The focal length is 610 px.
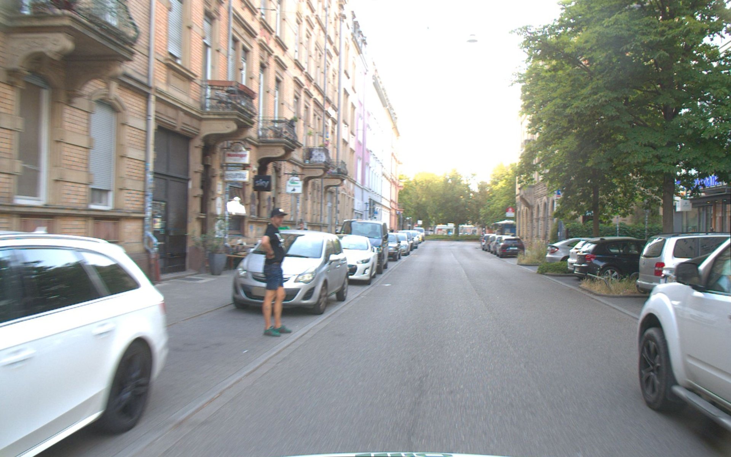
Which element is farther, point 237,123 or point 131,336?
point 237,123

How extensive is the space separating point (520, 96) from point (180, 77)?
15.8 m

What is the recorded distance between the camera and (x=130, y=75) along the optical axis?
13.4 meters

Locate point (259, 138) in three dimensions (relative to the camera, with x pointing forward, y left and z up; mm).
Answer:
(23198, 4207, 3088)

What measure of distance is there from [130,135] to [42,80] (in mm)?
2844

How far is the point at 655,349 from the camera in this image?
19.2ft

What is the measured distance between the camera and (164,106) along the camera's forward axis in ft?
50.3

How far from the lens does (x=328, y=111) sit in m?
37.0

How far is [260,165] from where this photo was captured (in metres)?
23.5

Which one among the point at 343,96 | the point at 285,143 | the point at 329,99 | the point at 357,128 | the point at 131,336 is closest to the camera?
the point at 131,336

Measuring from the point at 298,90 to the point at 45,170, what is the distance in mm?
19658

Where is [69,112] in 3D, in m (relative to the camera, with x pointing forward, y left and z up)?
(11.41, 5.60, 1.98)

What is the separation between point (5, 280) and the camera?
3513 mm

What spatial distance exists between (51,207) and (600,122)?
1478 cm

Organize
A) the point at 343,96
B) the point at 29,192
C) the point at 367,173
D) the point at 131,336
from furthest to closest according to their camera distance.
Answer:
the point at 367,173 > the point at 343,96 > the point at 29,192 > the point at 131,336

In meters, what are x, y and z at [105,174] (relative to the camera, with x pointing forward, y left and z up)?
(13.00, 5.63, 1.01)

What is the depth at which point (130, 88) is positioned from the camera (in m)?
13.5

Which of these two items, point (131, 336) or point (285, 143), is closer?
point (131, 336)

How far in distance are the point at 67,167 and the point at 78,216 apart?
2.96 ft

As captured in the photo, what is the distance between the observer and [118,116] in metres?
13.4

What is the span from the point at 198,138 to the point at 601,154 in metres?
12.6

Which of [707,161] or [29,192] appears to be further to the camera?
[707,161]

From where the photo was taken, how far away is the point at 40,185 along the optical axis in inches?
434
